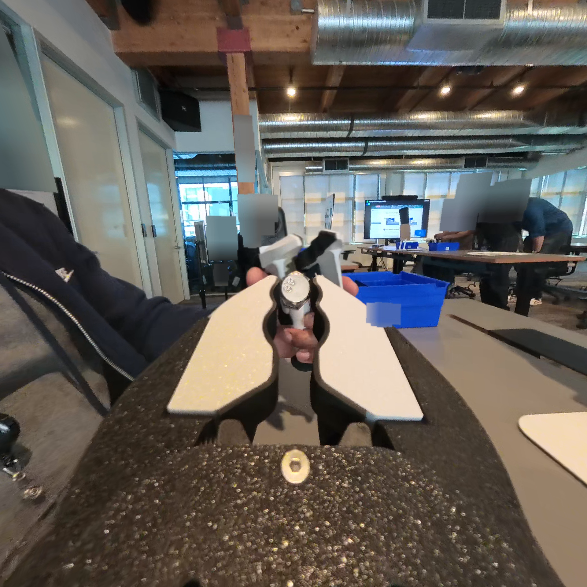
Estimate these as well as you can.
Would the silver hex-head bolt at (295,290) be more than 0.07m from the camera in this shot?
Yes.
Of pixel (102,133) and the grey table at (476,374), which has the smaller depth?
grey table at (476,374)
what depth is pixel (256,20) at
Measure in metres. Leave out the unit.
2.54
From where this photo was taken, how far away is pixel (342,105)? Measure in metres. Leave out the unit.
4.46
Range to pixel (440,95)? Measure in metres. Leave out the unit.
4.11
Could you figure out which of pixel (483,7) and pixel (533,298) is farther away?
pixel (533,298)
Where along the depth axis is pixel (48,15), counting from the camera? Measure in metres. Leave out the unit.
1.82
